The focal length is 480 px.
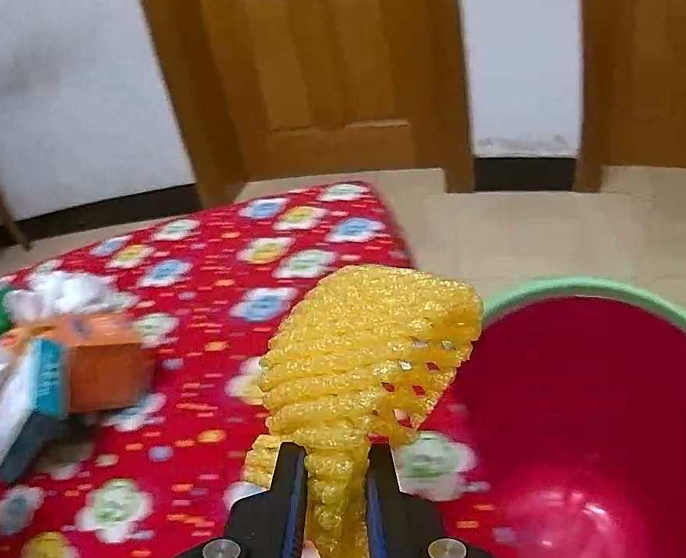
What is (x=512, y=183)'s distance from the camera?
1533 millimetres

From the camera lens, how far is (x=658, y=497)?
33.2cm

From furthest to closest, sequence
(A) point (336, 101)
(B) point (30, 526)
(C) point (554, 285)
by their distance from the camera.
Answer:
(A) point (336, 101)
(C) point (554, 285)
(B) point (30, 526)

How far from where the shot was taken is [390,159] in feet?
5.772

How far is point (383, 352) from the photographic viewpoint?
10.1 centimetres

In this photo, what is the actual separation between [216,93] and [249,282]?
153.5 cm

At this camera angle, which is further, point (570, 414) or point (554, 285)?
point (570, 414)

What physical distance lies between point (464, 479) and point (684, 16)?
186.7 cm

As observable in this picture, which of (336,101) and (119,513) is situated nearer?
(119,513)

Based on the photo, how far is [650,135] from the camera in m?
1.523

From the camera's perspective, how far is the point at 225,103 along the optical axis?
1.717 meters

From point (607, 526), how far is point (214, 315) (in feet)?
1.345

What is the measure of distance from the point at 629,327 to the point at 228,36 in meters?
1.666

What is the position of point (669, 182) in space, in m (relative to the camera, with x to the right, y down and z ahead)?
(1.198, -0.390, 1.484)

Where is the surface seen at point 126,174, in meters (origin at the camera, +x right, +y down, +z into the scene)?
(-0.842, -0.424, 1.745)

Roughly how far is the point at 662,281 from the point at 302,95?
1322 millimetres

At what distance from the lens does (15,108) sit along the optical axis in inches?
62.21

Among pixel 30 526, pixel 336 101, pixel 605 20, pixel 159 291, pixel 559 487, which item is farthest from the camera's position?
pixel 336 101

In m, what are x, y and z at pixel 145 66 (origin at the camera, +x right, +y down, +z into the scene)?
(-0.666, -0.745, 1.460)

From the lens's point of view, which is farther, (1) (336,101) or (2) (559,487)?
(1) (336,101)

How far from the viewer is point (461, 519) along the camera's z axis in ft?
0.595

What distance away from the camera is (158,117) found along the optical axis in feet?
5.184

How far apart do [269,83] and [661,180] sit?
1475 mm
